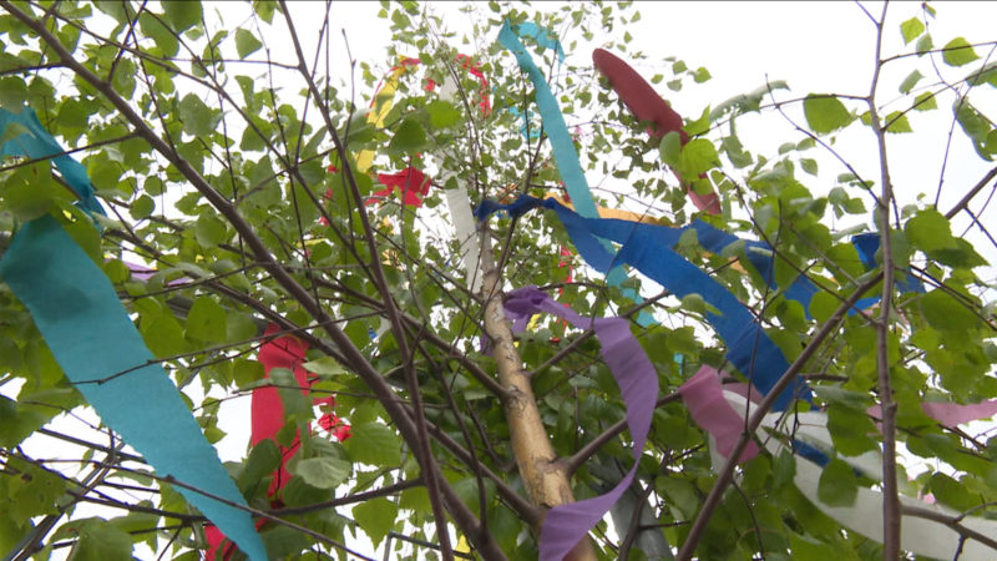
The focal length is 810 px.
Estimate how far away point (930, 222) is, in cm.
80.7
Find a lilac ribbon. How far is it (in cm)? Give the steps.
Pixel: (715, 412)
Opposite edges: (693, 377), (747, 460)
Apparent span = sqrt((747 - 693)^2 + (460 - 377)^2) = 99 px
True span: about 11.2 cm
Distance = focal length * true span / apparent span = 810 * 11.2 / 99 = 91.6 cm
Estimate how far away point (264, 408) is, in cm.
98.4
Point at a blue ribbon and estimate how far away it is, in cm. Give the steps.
Pixel: (677, 281)
Opposite edges: (485, 201), (809, 390)
Apparent span = sqrt((809 - 485)^2 + (390 - 201)^2) = 375 px
True span: about 45.6 cm
Distance = focal length * true span / apparent span = 810 * 45.6 / 375 = 98.5 cm
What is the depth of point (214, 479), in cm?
78.7
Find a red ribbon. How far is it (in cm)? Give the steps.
Pixel: (649, 112)
Opposite edges: (601, 49), (719, 212)
Apparent span = sqrt((719 - 601)^2 + (212 - 49)^2) = 201 px
True span: about 34.0 cm
Distance = focal length * true span / apparent span = 810 * 34.0 / 201 = 137.0 cm
